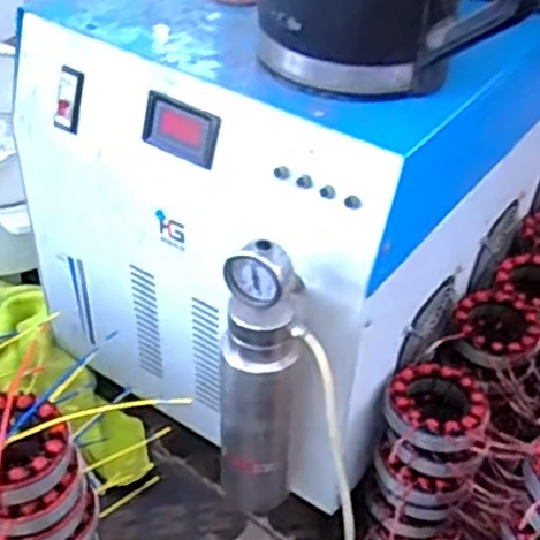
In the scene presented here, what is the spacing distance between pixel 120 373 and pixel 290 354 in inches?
11.36

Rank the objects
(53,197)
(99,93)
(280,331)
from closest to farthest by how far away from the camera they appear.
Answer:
(280,331), (99,93), (53,197)

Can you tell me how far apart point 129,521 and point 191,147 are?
39.4 cm

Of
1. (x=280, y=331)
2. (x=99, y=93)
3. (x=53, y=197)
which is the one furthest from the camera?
(x=53, y=197)

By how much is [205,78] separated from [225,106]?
1.16 inches

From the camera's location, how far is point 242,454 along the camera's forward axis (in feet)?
2.144

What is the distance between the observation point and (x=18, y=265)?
1019mm

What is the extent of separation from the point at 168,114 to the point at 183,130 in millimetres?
18

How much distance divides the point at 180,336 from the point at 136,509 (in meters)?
0.196

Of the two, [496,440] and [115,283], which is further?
[115,283]

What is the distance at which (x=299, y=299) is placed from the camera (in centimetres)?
61.4

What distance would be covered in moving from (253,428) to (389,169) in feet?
0.772

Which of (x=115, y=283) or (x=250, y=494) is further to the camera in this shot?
(x=115, y=283)

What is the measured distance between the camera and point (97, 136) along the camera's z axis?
675 millimetres

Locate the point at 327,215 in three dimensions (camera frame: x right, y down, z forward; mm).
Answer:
(41, -38, 574)

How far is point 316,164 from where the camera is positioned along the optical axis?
567mm

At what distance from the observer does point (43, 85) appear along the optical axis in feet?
2.255

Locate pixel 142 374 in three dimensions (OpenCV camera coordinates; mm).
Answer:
(-129, 105, 813)

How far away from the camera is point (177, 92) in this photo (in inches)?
24.32

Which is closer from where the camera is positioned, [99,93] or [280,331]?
[280,331]

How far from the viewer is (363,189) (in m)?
0.554

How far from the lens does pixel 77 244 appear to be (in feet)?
2.511

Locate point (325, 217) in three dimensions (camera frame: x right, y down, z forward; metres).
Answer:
(0.039, -0.038, 0.575)
